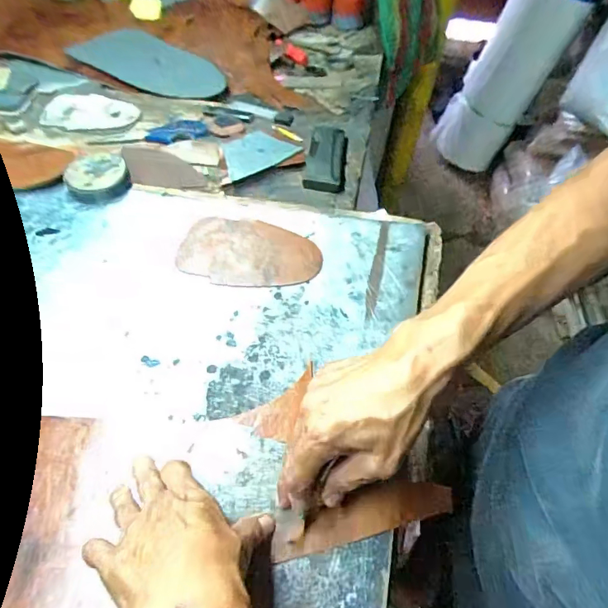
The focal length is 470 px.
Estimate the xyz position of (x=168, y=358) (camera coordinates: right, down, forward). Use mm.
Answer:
(-132, 53, 455)

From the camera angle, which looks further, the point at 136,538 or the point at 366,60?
the point at 366,60

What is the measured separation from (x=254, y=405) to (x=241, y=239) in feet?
0.687

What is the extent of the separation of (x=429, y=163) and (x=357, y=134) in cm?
152.1

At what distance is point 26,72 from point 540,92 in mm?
1814

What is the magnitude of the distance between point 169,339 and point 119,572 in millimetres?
236

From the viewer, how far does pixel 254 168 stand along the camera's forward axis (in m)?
0.661

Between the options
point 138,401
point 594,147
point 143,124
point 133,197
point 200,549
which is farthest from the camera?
point 594,147

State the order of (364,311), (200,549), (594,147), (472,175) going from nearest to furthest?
(200,549) → (364,311) → (594,147) → (472,175)

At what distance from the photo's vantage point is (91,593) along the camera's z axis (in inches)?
13.02

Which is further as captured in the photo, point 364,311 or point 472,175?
point 472,175

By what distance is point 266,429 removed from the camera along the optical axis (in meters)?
0.411

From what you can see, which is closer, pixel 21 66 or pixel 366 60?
pixel 21 66

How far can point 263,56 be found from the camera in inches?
35.09

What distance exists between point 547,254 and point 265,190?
1.362 ft

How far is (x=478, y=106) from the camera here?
2.049m

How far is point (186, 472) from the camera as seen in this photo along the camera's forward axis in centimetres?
33.3

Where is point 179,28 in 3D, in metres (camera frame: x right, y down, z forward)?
(-0.241, -0.533, 0.905)

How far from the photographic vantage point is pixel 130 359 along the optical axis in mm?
452

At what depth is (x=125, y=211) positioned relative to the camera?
1.913 ft

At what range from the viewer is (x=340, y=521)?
1.178 feet

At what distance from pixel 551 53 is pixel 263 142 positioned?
5.667 ft

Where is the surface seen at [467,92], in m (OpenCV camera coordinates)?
(0.700, -0.909, 2.006)
